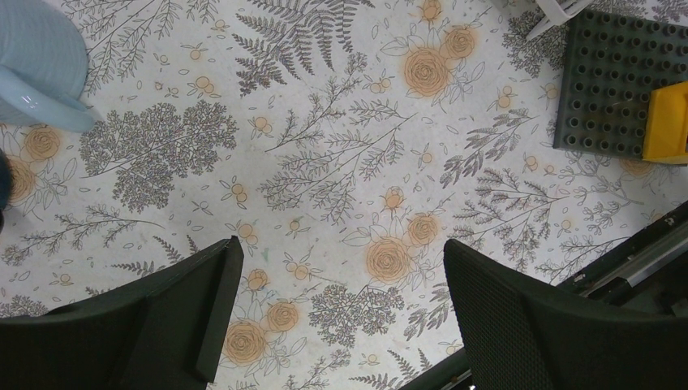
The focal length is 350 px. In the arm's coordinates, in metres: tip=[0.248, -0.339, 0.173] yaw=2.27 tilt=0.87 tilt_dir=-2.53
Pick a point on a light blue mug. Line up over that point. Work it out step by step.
Light blue mug: at (44, 58)
Where the gripper would land: (325, 218)
Gap right in the image ≈ -0.203 m
Gap up in the image ≈ 0.118 m
Image right, in the arm's axes = (cos(yaw), sin(yaw)) = (cos(2.27), sin(2.27)) = (-0.644, 0.765)
Image up, in the arm's axes = (-sin(yaw), cos(yaw)) = (-0.765, -0.644)
Move = gap right × image right + gap up × image up = -0.203 × (-0.644, 0.765) + 0.118 × (-0.765, -0.644) = (0.040, -0.231) m
New position = tip + move = (0.248, -0.339) + (0.040, -0.231) = (0.288, -0.570) m
Length of the move = √(0.040² + (-0.231)²) = 0.234 m
Already lined up (within 0.02 m)? 0.234 ≥ 0.02, so no
